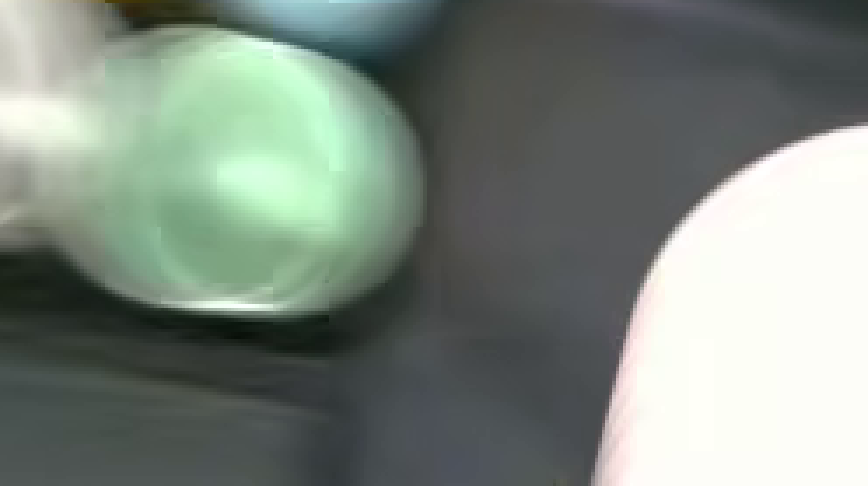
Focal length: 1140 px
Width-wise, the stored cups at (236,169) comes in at 8 centimeters.
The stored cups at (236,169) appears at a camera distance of 32 centimeters.
